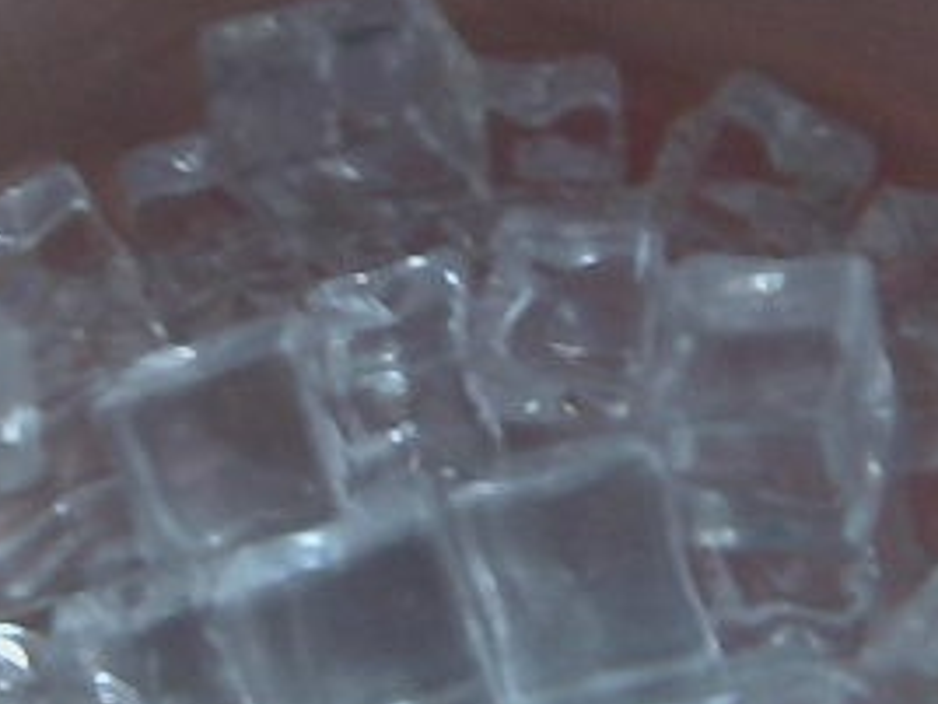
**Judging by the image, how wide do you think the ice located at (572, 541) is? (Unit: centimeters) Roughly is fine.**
2

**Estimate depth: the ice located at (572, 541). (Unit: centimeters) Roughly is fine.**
16

